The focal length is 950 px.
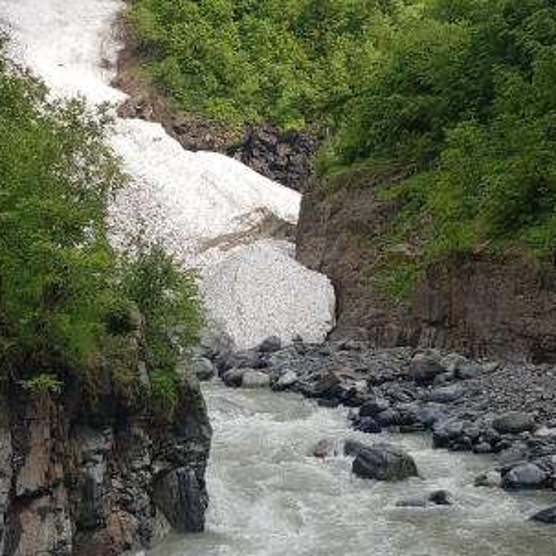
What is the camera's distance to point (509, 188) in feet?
80.4

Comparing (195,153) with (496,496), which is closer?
(496,496)

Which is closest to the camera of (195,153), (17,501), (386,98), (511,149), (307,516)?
(17,501)

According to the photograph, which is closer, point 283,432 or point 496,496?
point 496,496

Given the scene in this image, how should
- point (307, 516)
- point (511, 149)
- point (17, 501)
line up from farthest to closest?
point (511, 149) → point (307, 516) → point (17, 501)

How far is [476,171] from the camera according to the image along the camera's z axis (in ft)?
87.9

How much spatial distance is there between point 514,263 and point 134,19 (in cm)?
3172

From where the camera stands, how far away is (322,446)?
18.2 metres

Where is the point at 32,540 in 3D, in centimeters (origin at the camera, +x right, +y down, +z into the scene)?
(-308, 328, 1170)

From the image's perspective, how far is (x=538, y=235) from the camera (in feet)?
77.0

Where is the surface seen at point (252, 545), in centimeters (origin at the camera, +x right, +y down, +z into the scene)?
(-38, 382, 1364)

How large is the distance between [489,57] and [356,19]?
82.5 feet

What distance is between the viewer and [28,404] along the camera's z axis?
1211 cm

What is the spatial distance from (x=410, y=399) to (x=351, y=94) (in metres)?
22.6

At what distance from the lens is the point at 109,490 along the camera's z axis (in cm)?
1312

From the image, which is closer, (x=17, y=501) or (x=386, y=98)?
(x=17, y=501)

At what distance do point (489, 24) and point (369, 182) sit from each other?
6168mm

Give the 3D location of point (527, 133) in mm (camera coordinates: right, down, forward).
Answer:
(6384, -3745, 25003)

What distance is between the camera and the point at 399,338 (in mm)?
26958

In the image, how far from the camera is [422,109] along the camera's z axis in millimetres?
31412

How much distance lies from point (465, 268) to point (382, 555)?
1331 centimetres

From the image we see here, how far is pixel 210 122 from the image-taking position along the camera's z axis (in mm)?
45097

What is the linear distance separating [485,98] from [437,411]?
13271mm
